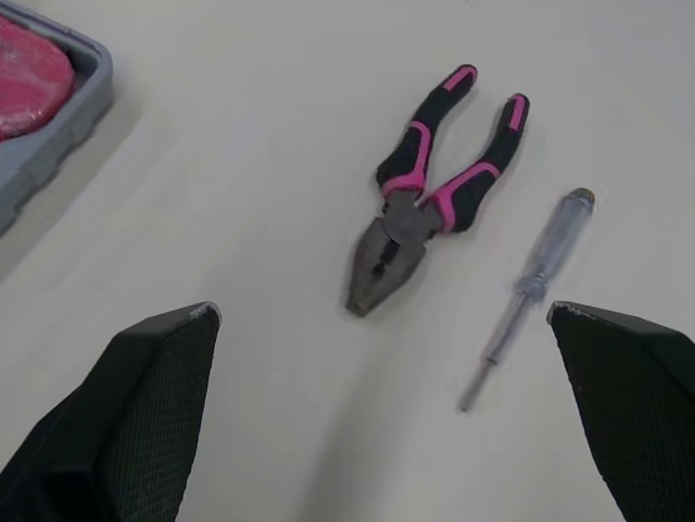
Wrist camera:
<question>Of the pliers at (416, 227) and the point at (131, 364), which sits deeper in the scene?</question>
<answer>the pliers at (416, 227)</answer>
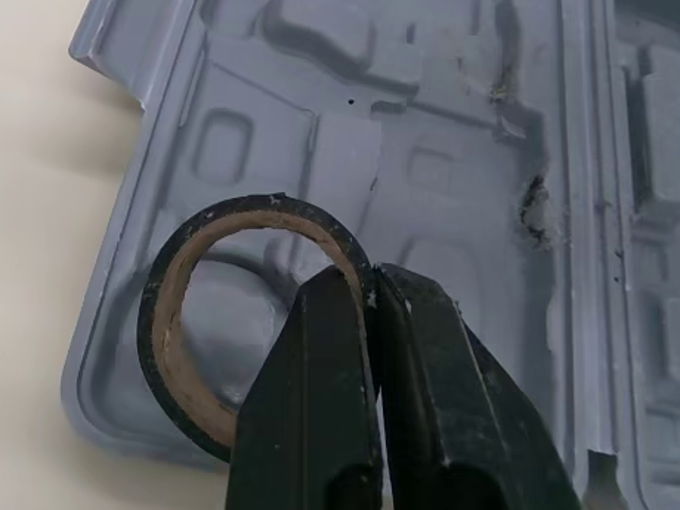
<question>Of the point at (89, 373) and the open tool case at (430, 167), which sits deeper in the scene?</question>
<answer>the open tool case at (430, 167)</answer>
